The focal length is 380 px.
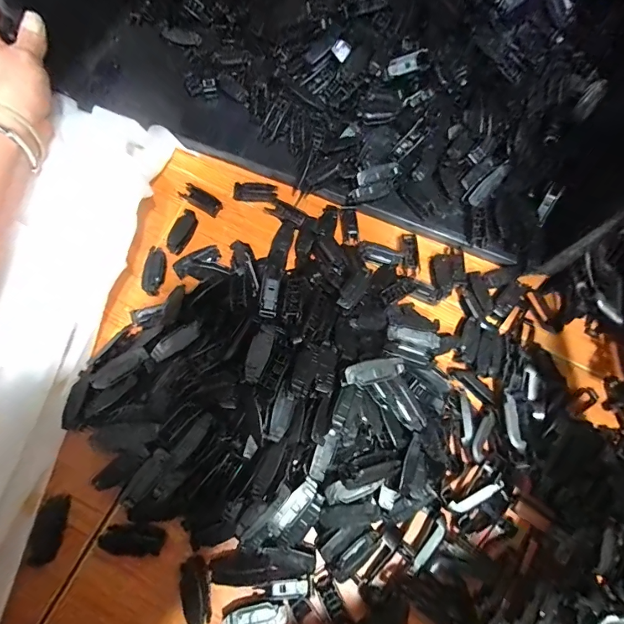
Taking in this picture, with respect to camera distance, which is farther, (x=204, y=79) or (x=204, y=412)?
(x=204, y=79)

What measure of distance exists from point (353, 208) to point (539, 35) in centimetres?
26.5

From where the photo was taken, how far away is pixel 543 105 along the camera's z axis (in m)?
0.410

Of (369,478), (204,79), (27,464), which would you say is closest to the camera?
(369,478)

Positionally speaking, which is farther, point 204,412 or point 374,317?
point 374,317

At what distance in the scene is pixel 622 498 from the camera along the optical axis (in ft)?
1.072

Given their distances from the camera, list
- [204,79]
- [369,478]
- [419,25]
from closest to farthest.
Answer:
[369,478] → [419,25] → [204,79]

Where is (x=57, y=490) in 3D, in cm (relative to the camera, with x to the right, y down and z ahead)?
(-21.6, 15.2, 32.0)

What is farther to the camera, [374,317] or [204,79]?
[204,79]

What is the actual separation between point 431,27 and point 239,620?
1.878ft

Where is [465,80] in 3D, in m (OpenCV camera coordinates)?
(0.166, -0.251, 0.408)

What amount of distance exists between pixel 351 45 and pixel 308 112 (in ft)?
0.258

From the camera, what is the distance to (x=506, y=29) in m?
0.401

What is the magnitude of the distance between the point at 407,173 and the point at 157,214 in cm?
27.8

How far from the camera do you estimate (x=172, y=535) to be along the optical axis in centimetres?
30.9

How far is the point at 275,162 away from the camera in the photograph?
0.431 metres

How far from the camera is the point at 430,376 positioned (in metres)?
0.354

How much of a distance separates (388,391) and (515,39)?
0.399m

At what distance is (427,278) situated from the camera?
0.424 m

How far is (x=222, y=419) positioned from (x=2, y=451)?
0.615ft

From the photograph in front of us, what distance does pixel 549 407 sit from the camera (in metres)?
0.353

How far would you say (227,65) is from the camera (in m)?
0.433

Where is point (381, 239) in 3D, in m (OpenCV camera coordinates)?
(0.078, -0.081, 0.424)
